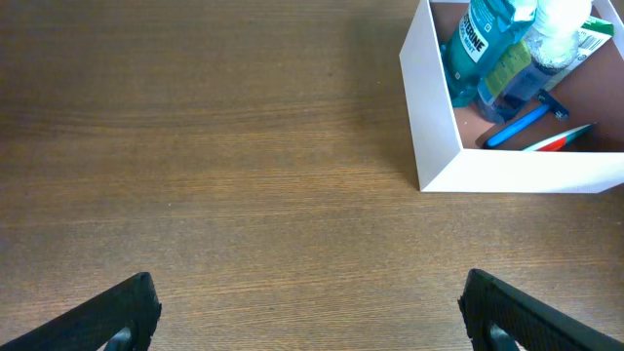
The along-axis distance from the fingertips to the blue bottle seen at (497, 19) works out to 229 mm.
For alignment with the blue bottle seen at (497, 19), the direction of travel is right.
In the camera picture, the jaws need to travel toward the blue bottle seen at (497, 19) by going up.
